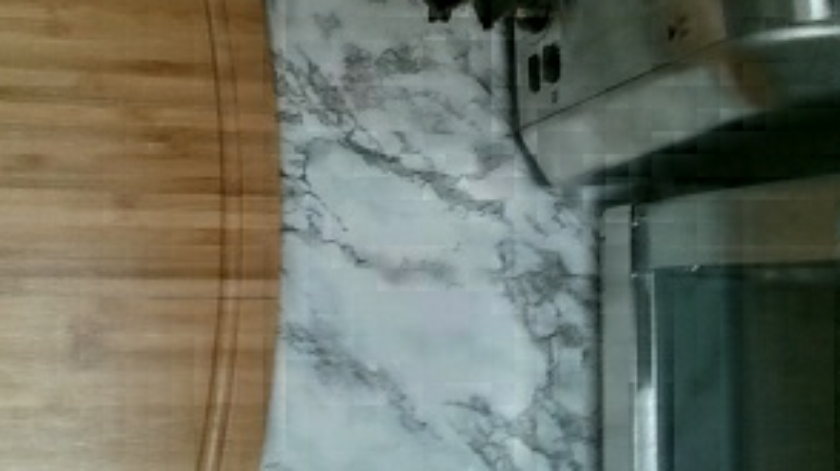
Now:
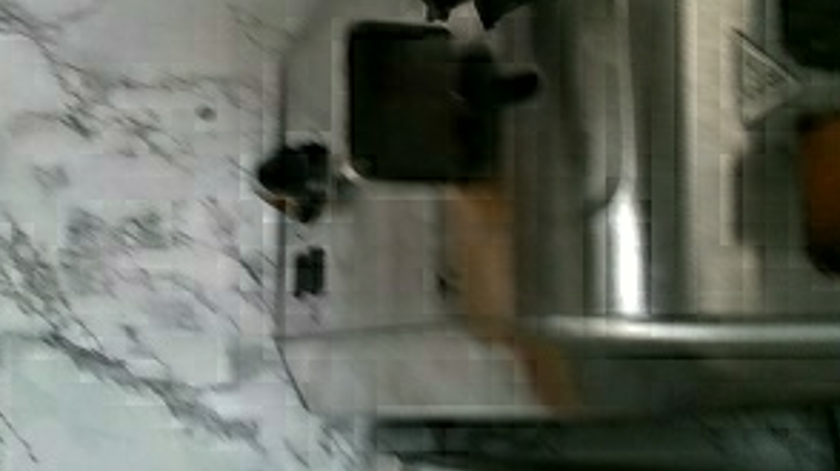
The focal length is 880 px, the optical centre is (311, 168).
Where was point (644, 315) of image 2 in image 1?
[830, 19]
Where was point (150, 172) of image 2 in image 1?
[398, 13]
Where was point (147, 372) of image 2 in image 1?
[416, 165]
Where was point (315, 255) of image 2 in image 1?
[550, 50]
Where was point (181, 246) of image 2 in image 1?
[430, 69]
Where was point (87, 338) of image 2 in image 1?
[370, 141]
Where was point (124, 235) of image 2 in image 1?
[386, 63]
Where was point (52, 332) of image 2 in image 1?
[345, 137]
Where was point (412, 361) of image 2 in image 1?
[647, 97]
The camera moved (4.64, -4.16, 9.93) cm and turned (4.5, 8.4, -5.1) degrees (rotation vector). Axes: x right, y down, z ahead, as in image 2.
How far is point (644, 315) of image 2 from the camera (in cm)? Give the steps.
In image 1: (830, 19)
Lens distortion: small
Corrected for the turn = (830, 19) rotated by (-4.5, -8.4, 5.1) degrees = (673, 135)
Shift in y = 135 − 315 = -180 px
Pixels from centre = 135 − 168 = -33 px
Depth = (focal length × move down − pixels from centre × move ahead) / shift = (880 × (-4.16) − (-33) × 9.93) / (-180) = (-3660.8 − (-327.69)) / (-180) = -3333.11 / (-180) = 18.5 cm
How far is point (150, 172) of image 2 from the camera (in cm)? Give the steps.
In image 1: (398, 13)
Lens distortion: small
Corrected for the turn = (398, 13) rotated by (-4.5, -8.4, 5.1) degrees = (279, 87)
Shift in x = 279 − 150 = 129 px
Pixels from centre = 279 − 311 = -32 px
Depth = (focal length × move right − pixels from centre × move ahead) / shift = (880 × 4.64 − (-32) × 9.93) / 129 = (4083.2 − (-317.76)) / 129 = 4400.96 / 129 = 34.1 cm
